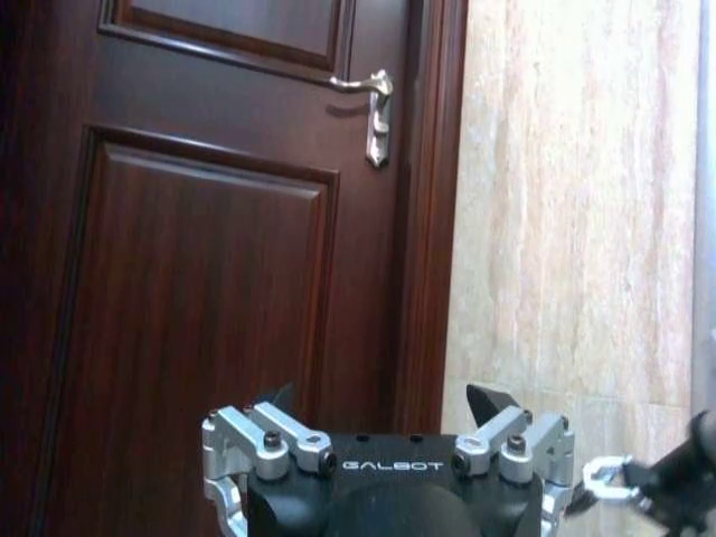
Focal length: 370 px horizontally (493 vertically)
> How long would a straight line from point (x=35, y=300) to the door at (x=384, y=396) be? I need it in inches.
23.5 in
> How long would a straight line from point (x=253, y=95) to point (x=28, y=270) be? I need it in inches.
17.1 in
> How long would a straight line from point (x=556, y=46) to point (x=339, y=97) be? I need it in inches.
16.3 in
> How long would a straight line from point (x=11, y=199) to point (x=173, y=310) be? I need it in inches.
11.3 in
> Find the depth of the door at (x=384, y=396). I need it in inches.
25.6 in
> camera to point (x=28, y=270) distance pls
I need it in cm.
59.5 cm
